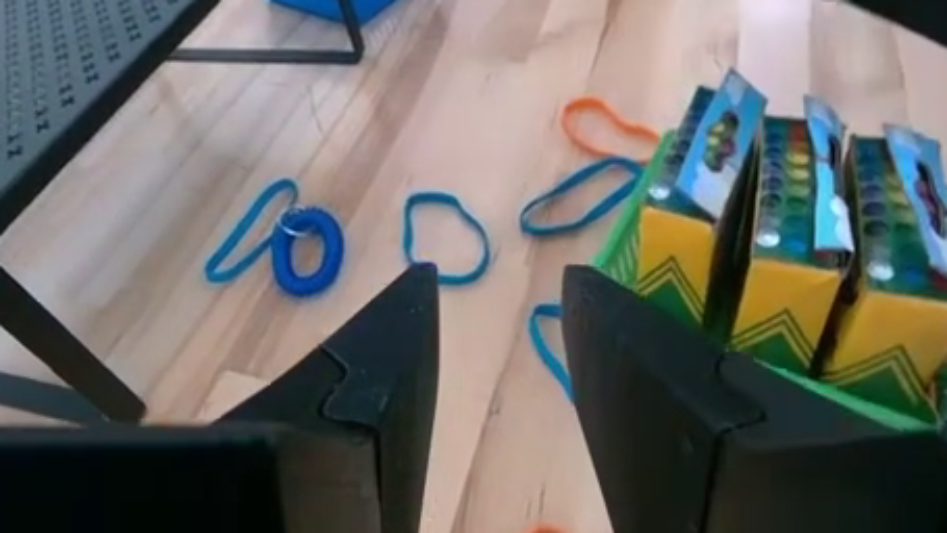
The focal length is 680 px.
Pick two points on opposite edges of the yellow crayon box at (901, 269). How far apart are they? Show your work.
Real size ≈ 9.2 cm
Endpoints: (881, 404), (922, 136)
Size in pixels = √((922 − 881)² + (404 − 136)²) = 271 px
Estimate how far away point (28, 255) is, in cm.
42.5
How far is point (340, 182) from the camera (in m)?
0.42
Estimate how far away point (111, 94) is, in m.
0.28
